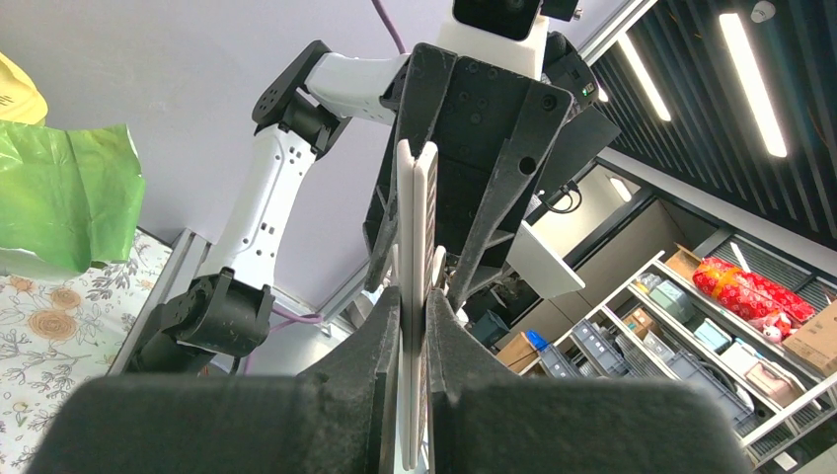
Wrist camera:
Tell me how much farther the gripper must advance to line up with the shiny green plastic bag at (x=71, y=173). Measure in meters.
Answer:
0.126 m
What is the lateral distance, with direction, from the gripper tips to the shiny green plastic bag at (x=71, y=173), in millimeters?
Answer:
Left: 224 mm
